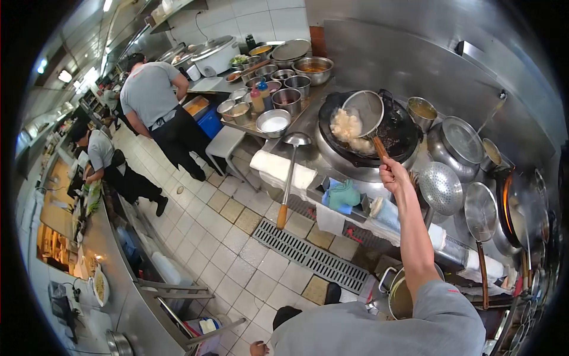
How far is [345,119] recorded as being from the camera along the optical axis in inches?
30.77

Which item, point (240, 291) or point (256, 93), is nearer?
point (256, 93)

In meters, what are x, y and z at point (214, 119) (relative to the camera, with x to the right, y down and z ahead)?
(-0.784, -0.664, 1.605)

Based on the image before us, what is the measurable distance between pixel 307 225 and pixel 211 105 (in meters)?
1.500

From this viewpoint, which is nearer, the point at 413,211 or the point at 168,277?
the point at 413,211

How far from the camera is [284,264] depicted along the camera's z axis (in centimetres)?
140.3

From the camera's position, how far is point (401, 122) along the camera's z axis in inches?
30.00

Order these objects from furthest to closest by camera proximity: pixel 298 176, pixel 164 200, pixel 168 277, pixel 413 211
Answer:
pixel 164 200
pixel 168 277
pixel 298 176
pixel 413 211

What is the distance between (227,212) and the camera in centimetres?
171.9

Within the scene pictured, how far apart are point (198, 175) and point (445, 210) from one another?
7.254 feet

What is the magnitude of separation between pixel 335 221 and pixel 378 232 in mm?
194

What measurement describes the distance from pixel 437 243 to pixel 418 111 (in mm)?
735

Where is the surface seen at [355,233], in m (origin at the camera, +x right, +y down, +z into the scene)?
(0.308, 0.232, 0.864)

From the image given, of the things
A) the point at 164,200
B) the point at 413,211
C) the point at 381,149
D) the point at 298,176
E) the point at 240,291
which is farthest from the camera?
the point at 164,200

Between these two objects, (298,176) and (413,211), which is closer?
(413,211)

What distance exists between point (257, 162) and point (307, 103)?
50.6cm

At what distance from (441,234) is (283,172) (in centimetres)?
69.9

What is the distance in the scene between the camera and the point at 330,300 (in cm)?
118.9

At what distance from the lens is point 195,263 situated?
58.85 inches

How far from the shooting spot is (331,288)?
1.245 meters

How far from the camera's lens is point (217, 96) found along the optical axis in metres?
1.494

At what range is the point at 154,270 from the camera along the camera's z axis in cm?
97.8

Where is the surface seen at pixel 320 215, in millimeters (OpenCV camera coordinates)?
(116, 124, 800)
